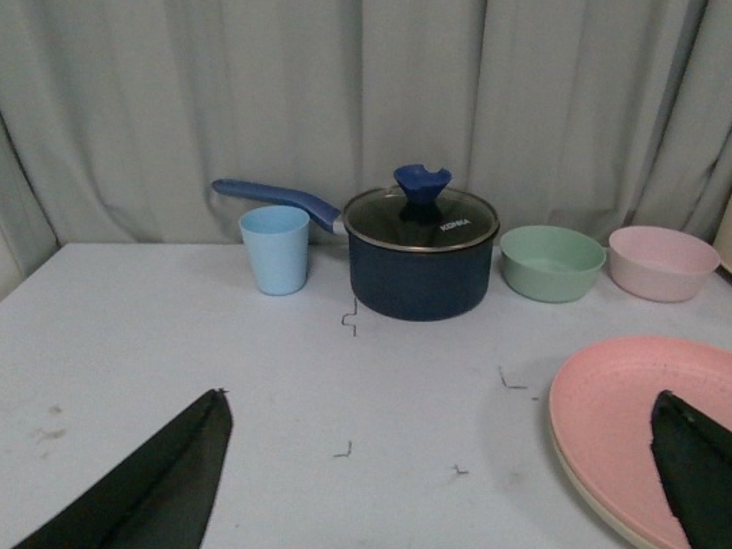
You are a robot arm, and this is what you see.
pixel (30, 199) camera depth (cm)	67
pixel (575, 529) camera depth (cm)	36
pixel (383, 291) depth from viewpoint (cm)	56
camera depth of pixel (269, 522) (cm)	37
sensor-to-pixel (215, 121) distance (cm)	62
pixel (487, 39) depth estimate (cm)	55
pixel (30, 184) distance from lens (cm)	66
